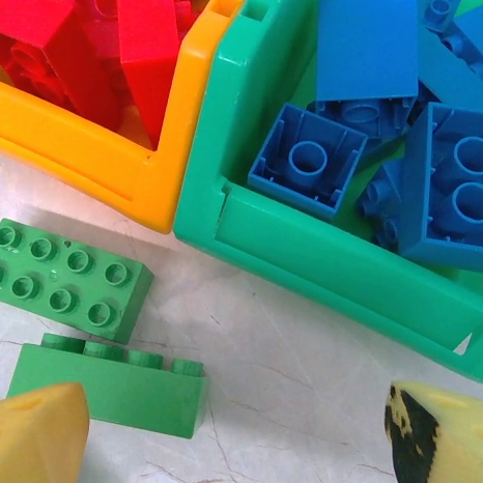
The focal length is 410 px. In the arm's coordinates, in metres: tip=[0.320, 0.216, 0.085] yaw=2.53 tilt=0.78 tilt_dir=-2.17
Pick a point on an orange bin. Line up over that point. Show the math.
Orange bin: pixel (59, 136)
Spot straight below the gripper: (238, 397)
Offset right in the image: about -0.063 m
Offset up in the image: about 0.092 m
Image right, in the arm's axes = (cos(yaw), sin(yaw)) = (cos(2.53), sin(2.53)) = (-0.819, 0.574)
Image up, in the arm's axes = (-sin(yaw), cos(yaw)) = (-0.574, -0.819)
Move = offset right * image right + offset up * image up = -0.063 * (-0.819, 0.574) + 0.092 * (-0.574, -0.819) = (-0.001, -0.112) m
New position = tip + move = (0.320, 0.216) + (-0.001, -0.112) = (0.319, 0.104) m
Length of the move = sqrt((-0.001)^2 + (-0.112)^2) = 0.112 m
Already lined up (within 0.02 m)? 0.112 >= 0.02, so no
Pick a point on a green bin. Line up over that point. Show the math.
Green bin: pixel (338, 270)
Spot straight below the gripper: (238, 397)
Offset right in the image: about 0.034 m
Offset up in the image: about 0.040 m
Image right, in the arm's axes = (cos(yaw), sin(yaw)) = (cos(2.53), sin(2.53)) = (-0.819, 0.574)
Image up, in the arm's axes = (-sin(yaw), cos(yaw)) = (-0.574, -0.819)
Move = offset right * image right + offset up * image up = 0.034 * (-0.819, 0.574) + 0.040 * (-0.574, -0.819) = (-0.051, -0.013) m
New position = tip + move = (0.320, 0.216) + (-0.051, -0.013) = (0.269, 0.203) m
Length of the move = sqrt((-0.051)^2 + (-0.013)^2) = 0.053 m
Already lined up (within 0.02 m)? 0.053 >= 0.02, so no
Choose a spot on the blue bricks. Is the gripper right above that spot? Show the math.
Blue bricks: pixel (467, 187)
Spot straight below the gripper: (238, 397)
Offset right in the image: about 0.071 m
Offset up in the image: about 0.061 m
Image right, in the arm's axes = (cos(yaw), sin(yaw)) = (cos(2.53), sin(2.53)) = (-0.819, 0.574)
Image up, in the arm's axes = (-sin(yaw), cos(yaw)) = (-0.574, -0.819)
Move = offset right * image right + offset up * image up = 0.071 * (-0.819, 0.574) + 0.061 * (-0.574, -0.819) = (-0.093, -0.009) m
New position = tip + move = (0.320, 0.216) + (-0.093, -0.009) = (0.227, 0.207) m
Length of the move = sqrt((-0.093)^2 + (-0.009)^2) = 0.093 m
Lined up (within 0.02 m)? 0.093 >= 0.02, so no
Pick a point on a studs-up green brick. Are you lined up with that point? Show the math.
Studs-up green brick: pixel (59, 278)
Spot straight below the gripper: (238, 397)
Offset right in the image: about -0.068 m
Offset up in the image: about 0.044 m
Image right, in the arm's axes = (cos(yaw), sin(yaw)) = (cos(2.53), sin(2.53)) = (-0.819, 0.574)
Image up, in the arm's axes = (-sin(yaw), cos(yaw)) = (-0.574, -0.819)
Move = offset right * image right + offset up * image up = -0.068 * (-0.819, 0.574) + 0.044 * (-0.574, -0.819) = (0.030, -0.075) m
New position = tip + move = (0.320, 0.216) + (0.030, -0.075) = (0.350, 0.141) m
Length of the move = sqrt(0.030^2 + (-0.075)^2) = 0.081 m
Lined up (within 0.02 m)? 0.081 >= 0.02, so no
